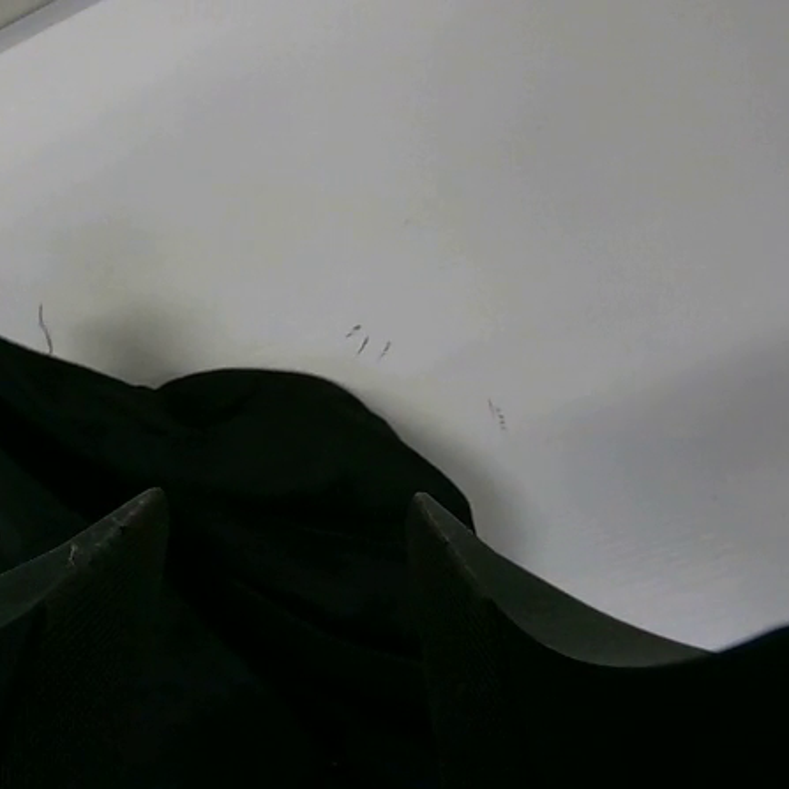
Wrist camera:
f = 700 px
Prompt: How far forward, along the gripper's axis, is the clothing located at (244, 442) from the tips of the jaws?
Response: I'd say 6.2 inches.

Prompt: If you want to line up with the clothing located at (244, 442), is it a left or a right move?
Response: I'd say left.

